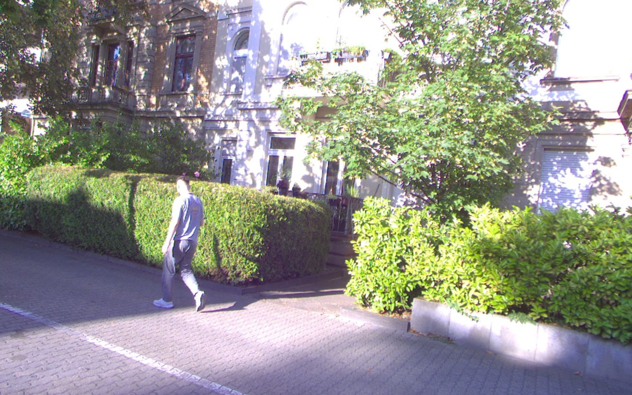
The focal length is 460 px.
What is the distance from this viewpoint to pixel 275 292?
26.8 feet

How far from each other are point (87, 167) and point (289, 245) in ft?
21.2

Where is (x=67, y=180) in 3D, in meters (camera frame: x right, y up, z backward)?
(-5.33, 0.36, -9.44)

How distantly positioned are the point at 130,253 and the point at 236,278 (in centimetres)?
245

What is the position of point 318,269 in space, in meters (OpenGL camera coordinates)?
(0.03, -1.53, -10.06)

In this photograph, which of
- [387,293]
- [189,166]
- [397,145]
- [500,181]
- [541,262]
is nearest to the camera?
[541,262]

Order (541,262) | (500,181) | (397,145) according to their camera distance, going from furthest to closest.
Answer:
1. (500,181)
2. (397,145)
3. (541,262)

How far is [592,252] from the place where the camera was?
17.6 feet

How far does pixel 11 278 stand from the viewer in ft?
21.8

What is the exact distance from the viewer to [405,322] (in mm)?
6294

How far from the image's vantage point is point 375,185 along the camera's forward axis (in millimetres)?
12995

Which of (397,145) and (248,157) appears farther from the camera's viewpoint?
(248,157)

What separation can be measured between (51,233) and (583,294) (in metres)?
10.1

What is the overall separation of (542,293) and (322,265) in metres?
5.44

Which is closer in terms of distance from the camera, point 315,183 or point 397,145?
point 397,145

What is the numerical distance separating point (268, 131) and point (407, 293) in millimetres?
9178

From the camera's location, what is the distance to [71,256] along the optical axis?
9.31 m

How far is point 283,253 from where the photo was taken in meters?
8.34

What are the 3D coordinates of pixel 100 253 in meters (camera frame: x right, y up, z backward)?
(-4.53, -1.12, -9.26)

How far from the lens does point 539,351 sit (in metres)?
5.63

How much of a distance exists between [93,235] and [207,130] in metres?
9.36

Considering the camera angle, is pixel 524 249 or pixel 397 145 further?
pixel 397 145

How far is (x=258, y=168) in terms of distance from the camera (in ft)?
48.6
